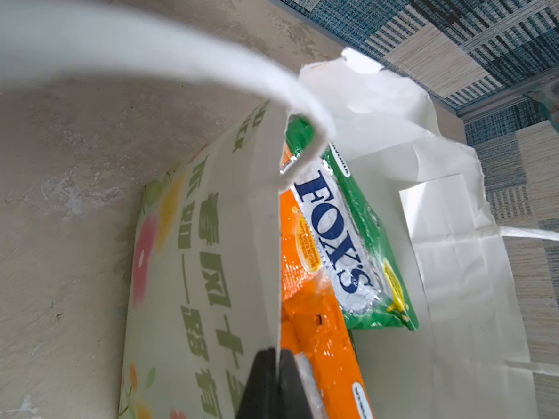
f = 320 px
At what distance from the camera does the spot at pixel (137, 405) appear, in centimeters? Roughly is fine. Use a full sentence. The spot at pixel (137, 405) sits 22 centimeters from the camera.
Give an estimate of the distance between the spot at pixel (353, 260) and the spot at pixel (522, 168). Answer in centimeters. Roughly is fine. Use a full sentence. From the spot at pixel (353, 260) to the spot at pixel (522, 168) it is 77 centimeters.
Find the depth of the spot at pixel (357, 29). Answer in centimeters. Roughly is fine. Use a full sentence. The spot at pixel (357, 29) has a depth from the camera of 61 centimeters.
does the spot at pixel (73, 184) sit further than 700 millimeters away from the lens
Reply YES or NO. NO
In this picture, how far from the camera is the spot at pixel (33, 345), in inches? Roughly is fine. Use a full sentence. Measured from the camera, the spot at pixel (33, 345) is 10 inches away.
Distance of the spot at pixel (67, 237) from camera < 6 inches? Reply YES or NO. NO
